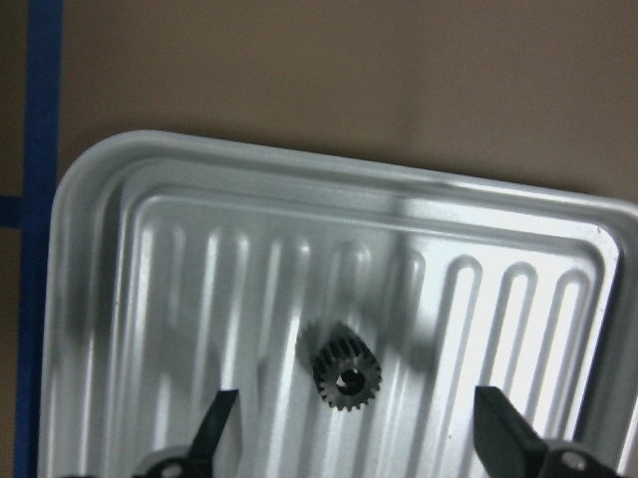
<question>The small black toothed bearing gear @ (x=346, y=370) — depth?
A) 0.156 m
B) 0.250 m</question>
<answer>A) 0.156 m</answer>
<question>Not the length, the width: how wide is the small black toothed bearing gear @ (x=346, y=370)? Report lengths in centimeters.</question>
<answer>2.1 cm.</answer>
